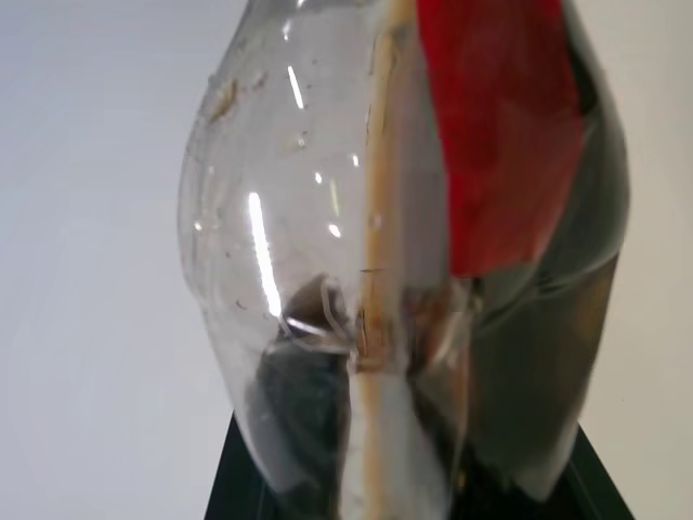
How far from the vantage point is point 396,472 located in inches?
2.15

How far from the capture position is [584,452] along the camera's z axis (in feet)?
0.228

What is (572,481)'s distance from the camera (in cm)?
6.4

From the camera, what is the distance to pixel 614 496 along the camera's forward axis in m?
0.064

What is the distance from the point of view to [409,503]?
5.6 centimetres
